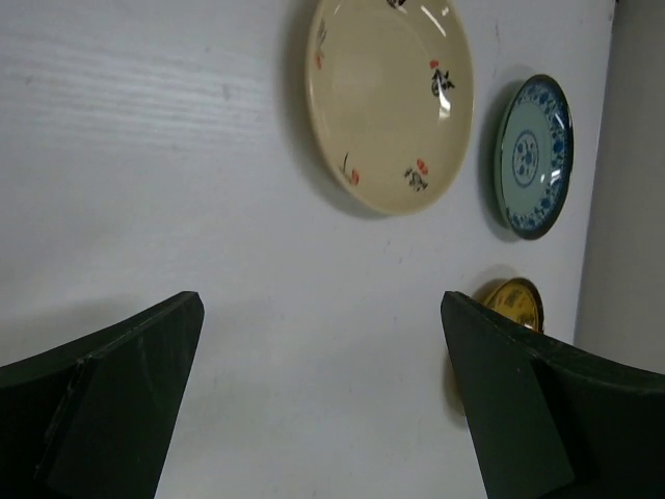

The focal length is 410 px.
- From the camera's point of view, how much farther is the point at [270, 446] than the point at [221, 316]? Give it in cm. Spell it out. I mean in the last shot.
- three centimetres
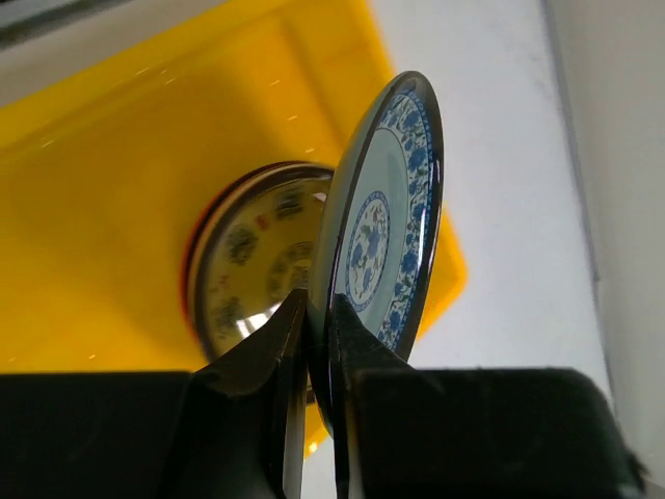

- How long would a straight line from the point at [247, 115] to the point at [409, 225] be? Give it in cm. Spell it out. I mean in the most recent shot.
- thirteen centimetres
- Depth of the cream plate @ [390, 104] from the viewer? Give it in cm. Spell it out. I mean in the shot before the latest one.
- twenty-six centimetres
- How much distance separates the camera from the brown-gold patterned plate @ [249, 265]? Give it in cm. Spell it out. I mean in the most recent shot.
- twenty-three centimetres
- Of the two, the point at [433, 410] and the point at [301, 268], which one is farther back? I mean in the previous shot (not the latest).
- the point at [433, 410]
